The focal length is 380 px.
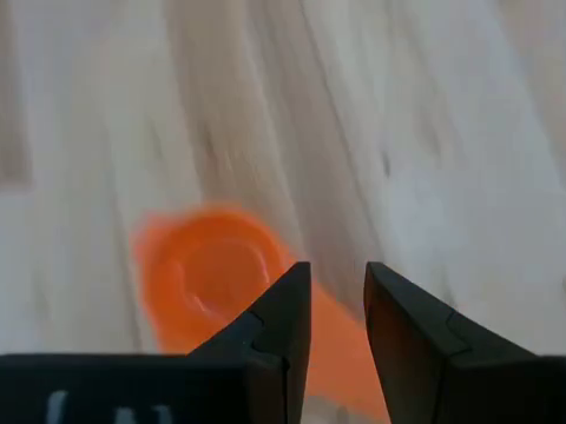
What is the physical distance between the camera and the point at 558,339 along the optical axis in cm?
16.6

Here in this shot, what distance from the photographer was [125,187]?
0.673 ft

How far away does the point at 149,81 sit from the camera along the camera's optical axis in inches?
8.49

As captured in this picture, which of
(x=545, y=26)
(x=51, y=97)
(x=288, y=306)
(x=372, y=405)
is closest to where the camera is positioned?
(x=288, y=306)

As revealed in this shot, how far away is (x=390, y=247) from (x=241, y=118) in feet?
0.337

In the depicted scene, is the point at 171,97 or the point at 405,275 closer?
the point at 405,275

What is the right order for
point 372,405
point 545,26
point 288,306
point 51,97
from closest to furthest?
point 288,306 < point 372,405 < point 545,26 < point 51,97

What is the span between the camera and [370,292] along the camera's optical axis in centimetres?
9.3

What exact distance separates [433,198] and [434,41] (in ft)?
0.283

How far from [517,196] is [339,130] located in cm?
9.4

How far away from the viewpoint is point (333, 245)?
0.611 ft

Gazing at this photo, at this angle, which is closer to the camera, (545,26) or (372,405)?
(372,405)

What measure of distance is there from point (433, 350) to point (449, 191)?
0.462 ft

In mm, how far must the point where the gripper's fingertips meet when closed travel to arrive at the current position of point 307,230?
82

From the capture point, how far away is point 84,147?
0.213 m

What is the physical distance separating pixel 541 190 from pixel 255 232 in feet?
0.466

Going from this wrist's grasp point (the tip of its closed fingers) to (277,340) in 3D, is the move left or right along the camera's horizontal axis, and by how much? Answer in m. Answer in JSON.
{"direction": "left", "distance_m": 0.017}

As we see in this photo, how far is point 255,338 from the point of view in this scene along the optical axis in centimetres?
6.4

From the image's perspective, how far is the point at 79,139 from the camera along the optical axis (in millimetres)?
214

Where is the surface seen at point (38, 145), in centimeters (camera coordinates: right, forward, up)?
(-13.4, 21.6, 3.7)

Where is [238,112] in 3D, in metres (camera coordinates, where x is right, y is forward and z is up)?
(-0.023, 0.206, 0.053)

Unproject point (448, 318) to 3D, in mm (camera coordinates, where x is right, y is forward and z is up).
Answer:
(31, 69, -20)

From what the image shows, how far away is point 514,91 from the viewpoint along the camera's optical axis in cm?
19.0

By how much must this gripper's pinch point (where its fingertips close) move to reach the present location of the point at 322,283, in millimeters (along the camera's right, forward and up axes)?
(3, 75, -15)

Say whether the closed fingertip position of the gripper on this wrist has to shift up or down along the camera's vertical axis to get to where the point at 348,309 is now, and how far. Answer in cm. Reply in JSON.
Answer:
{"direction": "down", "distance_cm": 2.7}

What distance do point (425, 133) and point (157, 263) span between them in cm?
15.0
